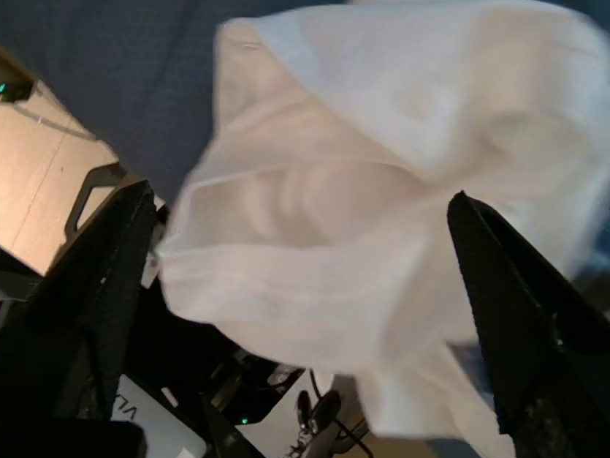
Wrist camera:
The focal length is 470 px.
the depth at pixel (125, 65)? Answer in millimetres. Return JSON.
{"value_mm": 257}
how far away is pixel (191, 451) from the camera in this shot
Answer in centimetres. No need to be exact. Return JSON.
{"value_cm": 40}
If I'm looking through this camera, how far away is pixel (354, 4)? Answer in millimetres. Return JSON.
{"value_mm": 202}
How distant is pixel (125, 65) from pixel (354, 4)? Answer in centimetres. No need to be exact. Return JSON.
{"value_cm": 14}
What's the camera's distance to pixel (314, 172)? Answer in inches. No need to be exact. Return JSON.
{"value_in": 9}
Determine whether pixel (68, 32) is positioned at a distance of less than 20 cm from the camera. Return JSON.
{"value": false}
